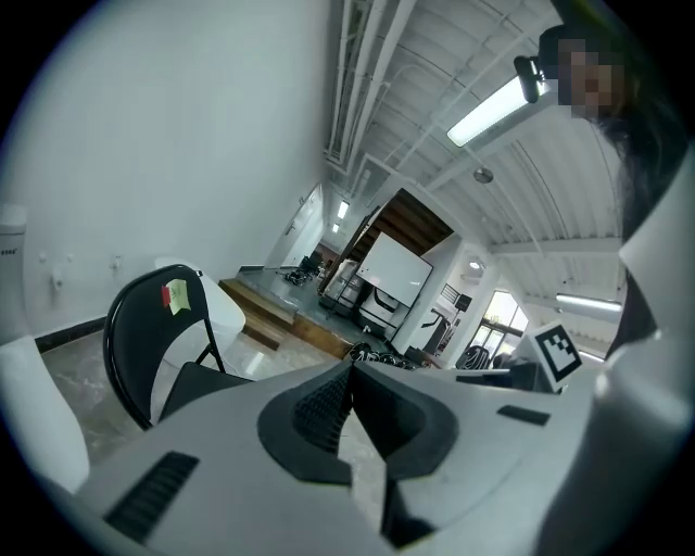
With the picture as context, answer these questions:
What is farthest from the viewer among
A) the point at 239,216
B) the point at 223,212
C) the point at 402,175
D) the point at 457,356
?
the point at 457,356

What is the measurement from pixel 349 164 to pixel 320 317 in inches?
97.47

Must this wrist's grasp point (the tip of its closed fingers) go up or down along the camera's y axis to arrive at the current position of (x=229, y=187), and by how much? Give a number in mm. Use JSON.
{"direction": "up", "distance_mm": 837}

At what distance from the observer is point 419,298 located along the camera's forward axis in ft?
9.581

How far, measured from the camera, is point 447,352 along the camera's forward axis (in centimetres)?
267.1

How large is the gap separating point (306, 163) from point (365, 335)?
2.954 metres

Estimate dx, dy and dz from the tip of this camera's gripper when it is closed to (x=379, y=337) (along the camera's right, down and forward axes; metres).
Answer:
(0.573, 1.058, 3.052)

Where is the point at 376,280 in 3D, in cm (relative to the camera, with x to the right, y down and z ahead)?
(44.8, -1.8, 282.3)

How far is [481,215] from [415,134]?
1.606 meters

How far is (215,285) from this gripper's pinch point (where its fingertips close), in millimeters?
1280

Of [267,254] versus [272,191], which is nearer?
[272,191]

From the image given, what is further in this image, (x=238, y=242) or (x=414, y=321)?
(x=414, y=321)

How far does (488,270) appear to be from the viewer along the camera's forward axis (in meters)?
2.727

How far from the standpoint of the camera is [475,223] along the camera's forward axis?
7.631ft

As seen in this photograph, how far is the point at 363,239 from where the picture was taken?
3644 millimetres

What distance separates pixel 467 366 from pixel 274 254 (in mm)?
3711

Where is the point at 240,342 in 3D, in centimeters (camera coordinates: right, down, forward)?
(-100.7, 55.9, 129.1)

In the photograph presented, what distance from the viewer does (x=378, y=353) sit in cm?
204.1

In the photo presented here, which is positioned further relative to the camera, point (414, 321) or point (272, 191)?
point (414, 321)

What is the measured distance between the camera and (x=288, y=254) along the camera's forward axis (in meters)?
4.336

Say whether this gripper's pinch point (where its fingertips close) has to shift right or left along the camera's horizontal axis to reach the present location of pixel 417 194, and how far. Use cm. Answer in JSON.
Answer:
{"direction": "right", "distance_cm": 107.6}

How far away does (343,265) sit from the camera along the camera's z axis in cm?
334.0

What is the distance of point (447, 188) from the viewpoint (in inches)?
80.77

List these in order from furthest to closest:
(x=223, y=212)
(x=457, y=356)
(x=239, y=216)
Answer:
(x=457, y=356), (x=239, y=216), (x=223, y=212)

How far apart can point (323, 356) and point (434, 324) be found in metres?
2.216

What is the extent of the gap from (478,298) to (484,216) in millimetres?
1515

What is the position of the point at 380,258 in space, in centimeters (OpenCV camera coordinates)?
(52.9, -40.1, 283.6)
